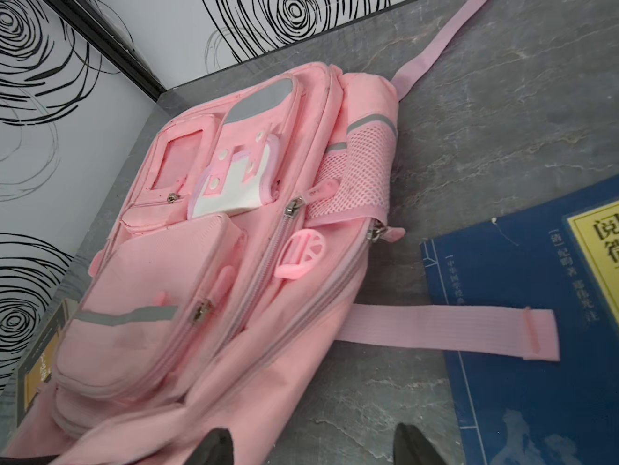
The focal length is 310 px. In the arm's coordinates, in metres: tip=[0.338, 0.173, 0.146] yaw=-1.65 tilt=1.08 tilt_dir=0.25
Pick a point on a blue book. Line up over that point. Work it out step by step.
Blue book: at (616, 443)
Spot straight below the gripper: (420, 447)
Offset right in the picture ~ 0.092 m
Offset up in the picture ~ -0.001 m
Picture right, in the arm's axes = (cos(yaw), sin(yaw)) = (cos(-1.65), sin(-1.65)) = (-0.079, -0.997)
Picture up, in the arm's axes = (-sin(yaw), cos(yaw)) = (0.997, -0.079)
Move = offset right * picture right + offset up * picture up = 0.092 * (-0.079, -0.997) + (-0.001) * (0.997, -0.079) = (-0.008, -0.092) m
New position = tip + move = (0.338, 0.173) + (-0.008, -0.092) = (0.330, 0.081) m
Distance to move = sqrt((-0.008)**2 + (-0.092)**2) = 0.092 m
Lined up before moving (within 0.02 m)? 0.092 >= 0.02, so no
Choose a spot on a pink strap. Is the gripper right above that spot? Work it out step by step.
Pink strap: at (494, 330)
Spot straight below the gripper: (420, 447)
Offset right in the picture ~ 0.057 m
Offset up in the picture ~ 0.057 m
Picture right, in the arm's axes = (cos(yaw), sin(yaw)) = (cos(-1.65), sin(-1.65)) = (-0.079, -0.997)
Picture up, in the arm's axes = (-sin(yaw), cos(yaw)) = (0.997, -0.079)
Move = offset right * picture right + offset up * picture up = 0.057 * (-0.079, -0.997) + 0.057 * (0.997, -0.079) = (0.052, -0.061) m
New position = tip + move = (0.338, 0.173) + (0.052, -0.061) = (0.390, 0.112) m
Distance to move = sqrt(0.052**2 + (-0.061)**2) = 0.080 m
Lined up (within 0.02 m)? 0.080 >= 0.02, so no
